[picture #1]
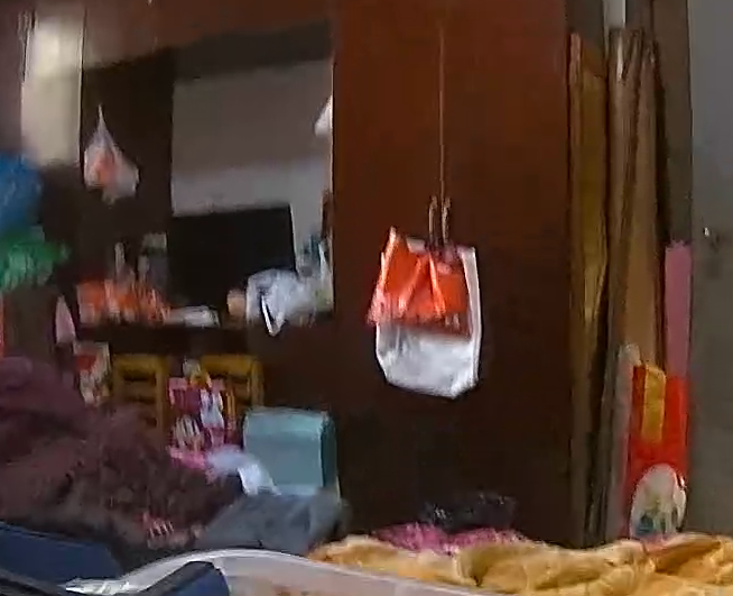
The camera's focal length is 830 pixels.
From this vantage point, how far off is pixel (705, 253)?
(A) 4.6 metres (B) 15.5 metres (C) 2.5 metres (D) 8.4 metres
C
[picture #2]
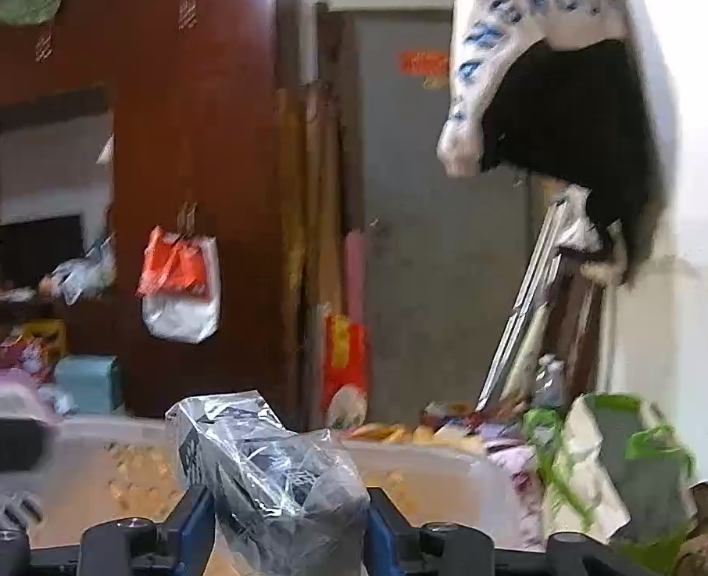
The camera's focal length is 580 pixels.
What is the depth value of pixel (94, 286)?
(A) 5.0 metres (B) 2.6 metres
B
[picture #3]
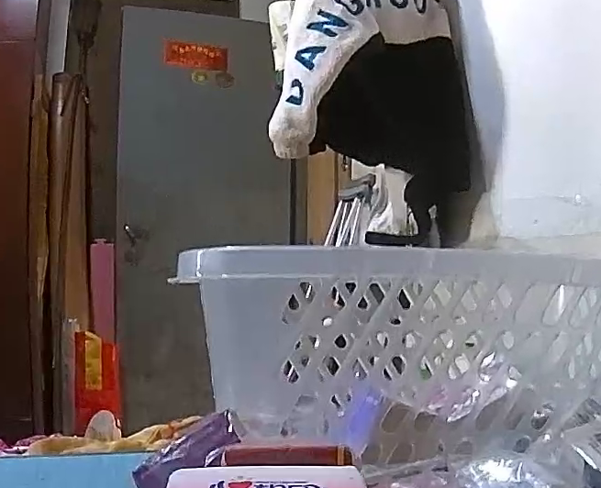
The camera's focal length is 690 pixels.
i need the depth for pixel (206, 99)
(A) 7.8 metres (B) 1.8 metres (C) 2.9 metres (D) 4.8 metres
C
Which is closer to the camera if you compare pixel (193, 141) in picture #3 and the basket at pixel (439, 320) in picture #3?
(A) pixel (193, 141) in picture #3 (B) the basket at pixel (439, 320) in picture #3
B
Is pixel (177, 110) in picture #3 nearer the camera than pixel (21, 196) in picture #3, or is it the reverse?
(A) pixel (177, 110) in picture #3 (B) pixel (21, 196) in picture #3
B
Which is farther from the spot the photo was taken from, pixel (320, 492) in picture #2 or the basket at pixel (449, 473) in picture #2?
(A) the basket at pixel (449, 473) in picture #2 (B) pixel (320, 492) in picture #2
A
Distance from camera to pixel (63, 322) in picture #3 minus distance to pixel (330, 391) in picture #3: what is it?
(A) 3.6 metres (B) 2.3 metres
B
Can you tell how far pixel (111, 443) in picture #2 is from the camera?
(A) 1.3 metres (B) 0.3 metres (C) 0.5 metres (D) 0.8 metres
B
